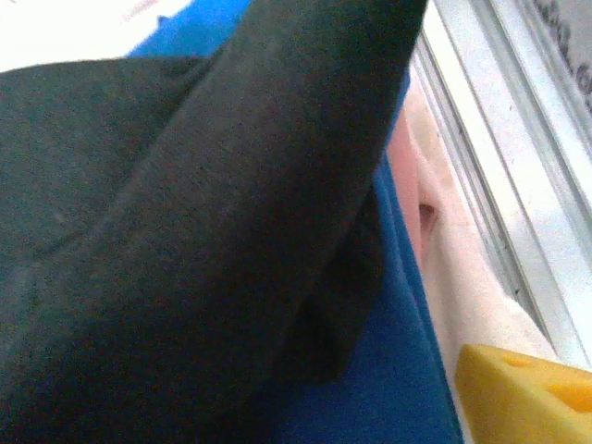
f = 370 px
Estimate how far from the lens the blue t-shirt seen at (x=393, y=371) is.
about 8.7 centimetres
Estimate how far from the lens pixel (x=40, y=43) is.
about 25.7 centimetres
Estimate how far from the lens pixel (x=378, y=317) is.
about 8.9 centimetres
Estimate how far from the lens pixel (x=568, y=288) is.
about 14.8 centimetres
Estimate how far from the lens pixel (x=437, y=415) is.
about 8.5 centimetres
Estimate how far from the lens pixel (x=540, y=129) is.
about 15.9 centimetres
